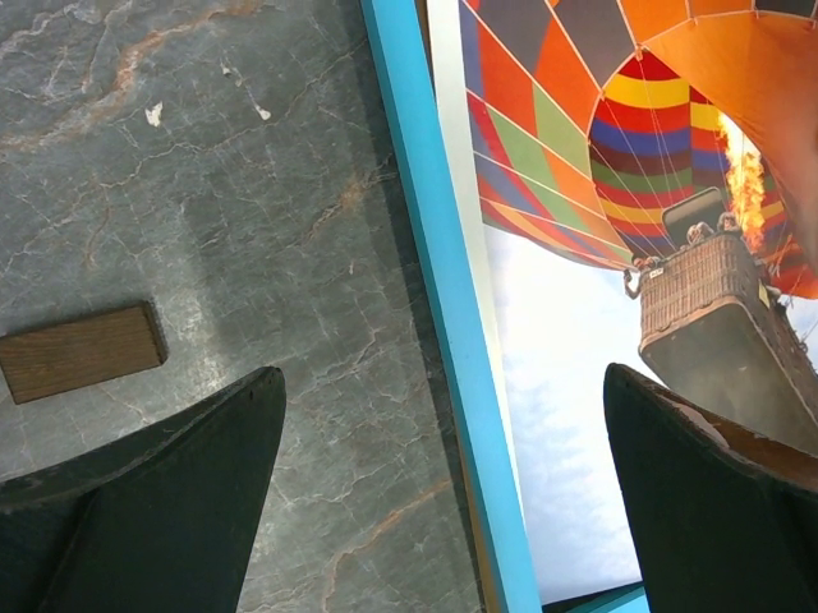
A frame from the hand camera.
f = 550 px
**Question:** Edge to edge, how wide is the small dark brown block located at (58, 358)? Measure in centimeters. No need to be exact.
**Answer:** About 3 centimeters.

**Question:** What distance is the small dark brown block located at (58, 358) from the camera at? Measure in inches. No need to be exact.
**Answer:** Depth: 9 inches.

